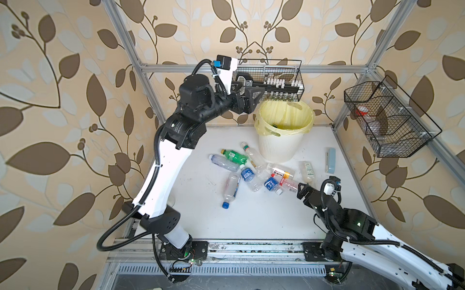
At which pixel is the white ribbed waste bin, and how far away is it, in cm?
(280, 149), 92.9 cm
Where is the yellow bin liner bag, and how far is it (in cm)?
(277, 118), 106.0 cm
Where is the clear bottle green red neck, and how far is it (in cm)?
(253, 156), 102.6 cm
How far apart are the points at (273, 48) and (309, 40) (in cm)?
16.9
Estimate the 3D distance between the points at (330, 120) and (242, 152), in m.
0.667
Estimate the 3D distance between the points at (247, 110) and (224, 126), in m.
0.746
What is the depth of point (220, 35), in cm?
82.6
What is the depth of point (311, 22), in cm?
78.3
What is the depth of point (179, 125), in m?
0.403
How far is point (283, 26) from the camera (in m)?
0.793
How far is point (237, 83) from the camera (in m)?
0.553
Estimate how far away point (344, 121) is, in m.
1.187
